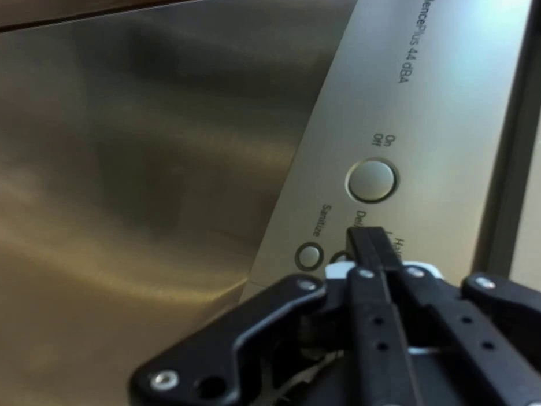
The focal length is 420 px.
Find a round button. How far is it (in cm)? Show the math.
Position in the image: (372, 179)
Endpoints: (348, 181), (395, 181)
Apparent size = 395 − 348 = 47 px
Actual size ≈ 2.0 cm
Depth = focal length × actual size / apparent size = 420 × 2.0 / 47 = 17.9 cm
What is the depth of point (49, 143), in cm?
38.0
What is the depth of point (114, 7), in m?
0.405
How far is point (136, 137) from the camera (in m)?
0.318
